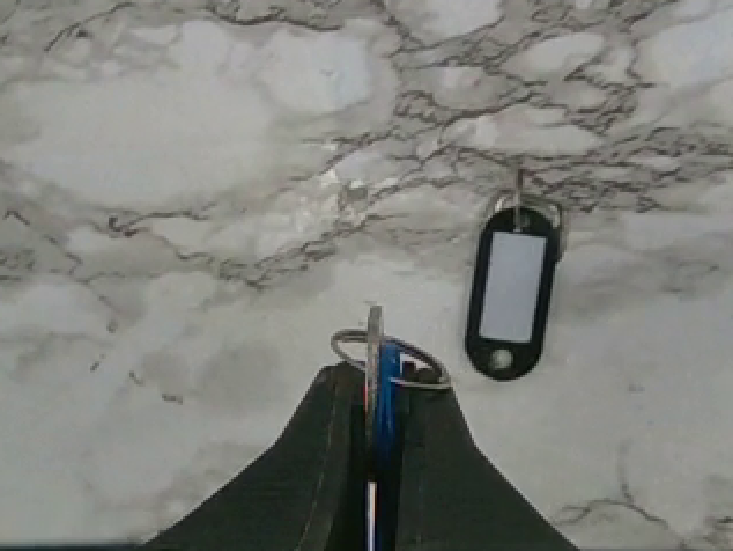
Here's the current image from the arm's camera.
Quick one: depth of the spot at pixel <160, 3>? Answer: around 10.4 inches
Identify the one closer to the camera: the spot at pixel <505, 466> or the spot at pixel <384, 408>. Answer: the spot at pixel <384, 408>
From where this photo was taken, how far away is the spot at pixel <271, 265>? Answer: around 10.5 inches
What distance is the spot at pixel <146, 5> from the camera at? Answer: around 10.4 inches
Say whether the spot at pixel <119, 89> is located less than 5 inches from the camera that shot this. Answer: no
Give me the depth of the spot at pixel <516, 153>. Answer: around 9.8 inches
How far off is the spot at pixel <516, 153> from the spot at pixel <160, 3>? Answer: around 4.4 inches
